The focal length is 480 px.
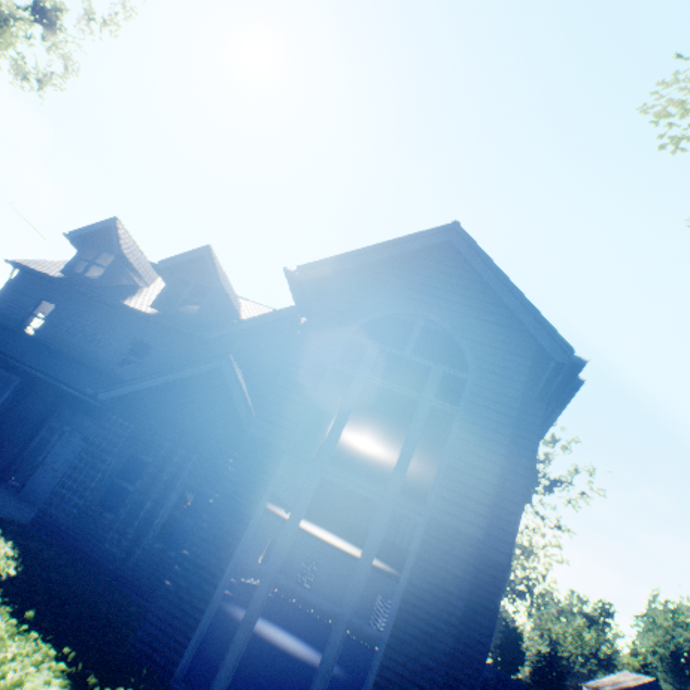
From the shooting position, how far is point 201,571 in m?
7.61

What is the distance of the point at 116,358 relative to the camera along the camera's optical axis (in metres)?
16.9

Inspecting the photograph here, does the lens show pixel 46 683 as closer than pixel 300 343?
Yes

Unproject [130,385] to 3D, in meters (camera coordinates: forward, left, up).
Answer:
(12.86, 5.84, -1.05)

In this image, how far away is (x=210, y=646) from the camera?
1024 cm

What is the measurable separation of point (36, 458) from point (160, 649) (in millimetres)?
13466

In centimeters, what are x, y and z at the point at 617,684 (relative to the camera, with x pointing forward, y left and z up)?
(7328, -3774, -4670)

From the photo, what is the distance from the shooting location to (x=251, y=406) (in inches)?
481

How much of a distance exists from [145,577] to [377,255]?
8861mm

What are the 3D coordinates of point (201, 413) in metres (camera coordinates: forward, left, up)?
(12.84, 3.84, -1.79)

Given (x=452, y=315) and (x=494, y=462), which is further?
(x=452, y=315)

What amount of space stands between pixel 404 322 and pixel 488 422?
2.46m

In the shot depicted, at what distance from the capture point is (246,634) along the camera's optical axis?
721 centimetres

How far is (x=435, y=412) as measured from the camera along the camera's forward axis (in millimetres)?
12853

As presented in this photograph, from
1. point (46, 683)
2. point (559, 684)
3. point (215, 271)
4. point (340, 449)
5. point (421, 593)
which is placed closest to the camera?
point (46, 683)

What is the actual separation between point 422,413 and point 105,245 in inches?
685

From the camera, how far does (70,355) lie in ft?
56.4

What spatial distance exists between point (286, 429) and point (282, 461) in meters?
0.54

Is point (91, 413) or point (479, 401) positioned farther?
point (91, 413)

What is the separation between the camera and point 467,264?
32.0 ft

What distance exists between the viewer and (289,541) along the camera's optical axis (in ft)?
25.2

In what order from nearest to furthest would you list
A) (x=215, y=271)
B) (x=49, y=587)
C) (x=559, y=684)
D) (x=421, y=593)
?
(x=421, y=593) < (x=49, y=587) < (x=215, y=271) < (x=559, y=684)

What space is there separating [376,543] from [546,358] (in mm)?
4306
